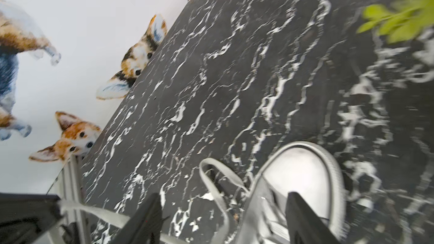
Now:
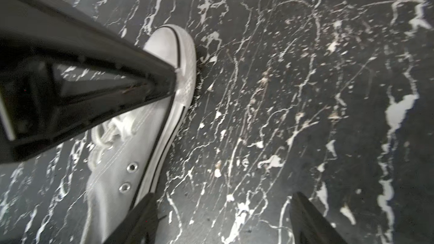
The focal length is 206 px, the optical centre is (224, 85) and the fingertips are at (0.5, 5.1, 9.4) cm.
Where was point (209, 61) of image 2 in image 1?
[359, 203]
